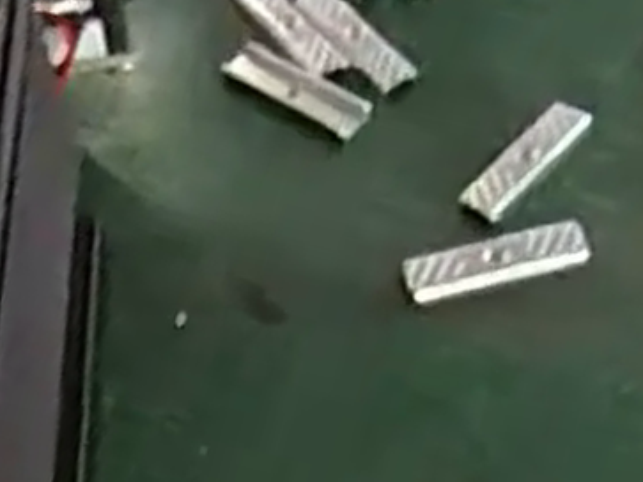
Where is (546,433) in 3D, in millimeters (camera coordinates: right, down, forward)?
(35, 30, 208)

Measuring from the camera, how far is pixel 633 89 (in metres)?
0.249

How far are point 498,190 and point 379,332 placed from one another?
34mm

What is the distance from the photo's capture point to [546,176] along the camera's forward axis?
9.29 inches

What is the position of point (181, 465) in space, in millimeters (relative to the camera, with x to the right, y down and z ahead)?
(-22, 35, 206)

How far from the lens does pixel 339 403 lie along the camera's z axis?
0.213 m

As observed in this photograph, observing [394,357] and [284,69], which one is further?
[284,69]

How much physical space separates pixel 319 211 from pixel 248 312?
25 millimetres

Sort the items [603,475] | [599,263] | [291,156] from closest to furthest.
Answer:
1. [603,475]
2. [599,263]
3. [291,156]

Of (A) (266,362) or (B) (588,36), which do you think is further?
(B) (588,36)

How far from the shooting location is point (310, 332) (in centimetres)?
22.0

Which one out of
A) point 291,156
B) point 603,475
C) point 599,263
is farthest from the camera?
point 291,156

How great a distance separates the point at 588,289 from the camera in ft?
0.728

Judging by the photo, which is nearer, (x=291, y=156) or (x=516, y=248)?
(x=516, y=248)

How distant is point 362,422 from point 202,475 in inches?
1.04

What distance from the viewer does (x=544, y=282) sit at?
222 millimetres

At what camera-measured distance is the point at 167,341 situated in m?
0.219

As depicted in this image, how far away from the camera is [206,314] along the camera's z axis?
222 millimetres

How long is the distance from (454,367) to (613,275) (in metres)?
0.031

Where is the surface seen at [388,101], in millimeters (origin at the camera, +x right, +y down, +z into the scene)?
(12, -26, 252)

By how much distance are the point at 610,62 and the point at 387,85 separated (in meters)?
0.042

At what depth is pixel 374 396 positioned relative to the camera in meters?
0.214
